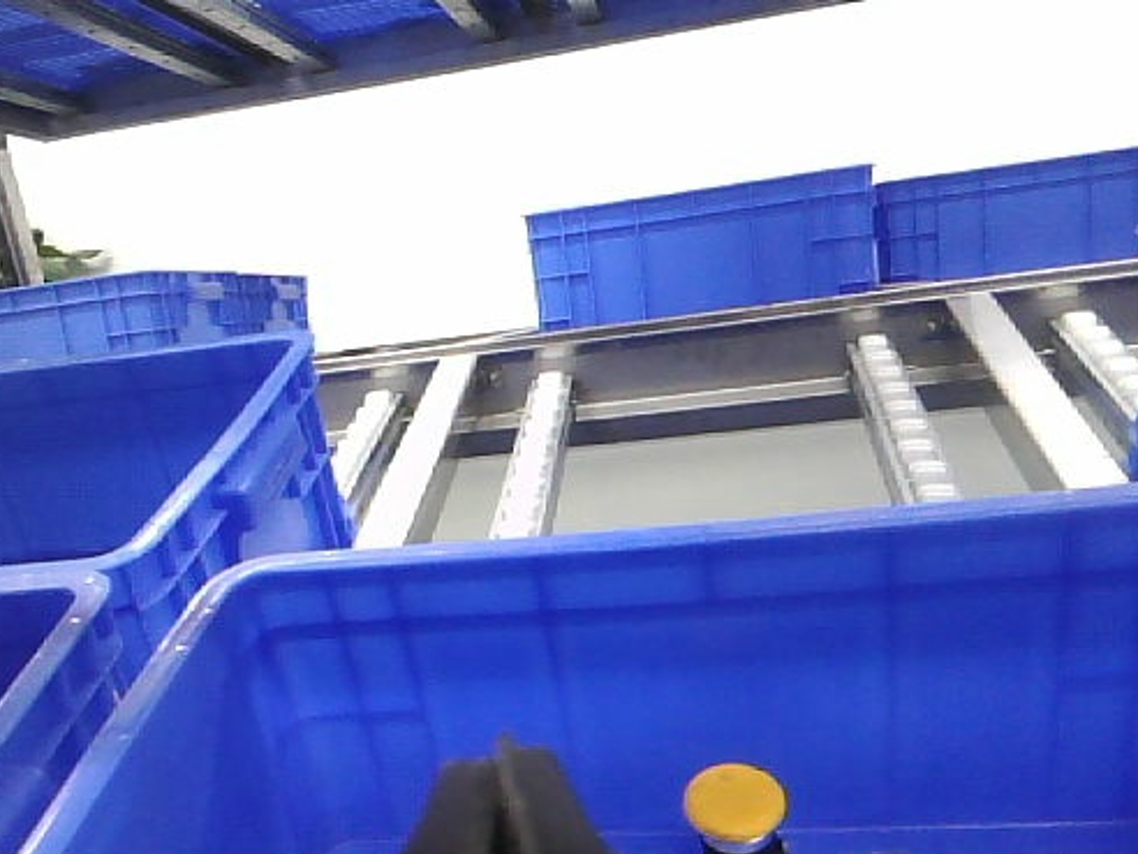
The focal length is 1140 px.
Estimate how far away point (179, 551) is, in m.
0.573
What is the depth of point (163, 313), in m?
1.591
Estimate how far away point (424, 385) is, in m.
1.151
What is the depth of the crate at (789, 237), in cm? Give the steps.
Real size ≈ 41.9 cm
Edges: (536, 271), (873, 227)
Size in pixels = √((873 - 536)² + (271 - 227)²) = 340 px
Depth = focal length × real size / size in pixels = 1140 × 41.9 / 340 = 140.5 cm
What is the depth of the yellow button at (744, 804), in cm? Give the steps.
Real size ≈ 3.7 cm
Edges: (685, 804), (785, 804)
Size in pixels = 785 - 685 = 100 px
Depth = focal length × real size / size in pixels = 1140 × 3.7 / 100 = 42.2 cm
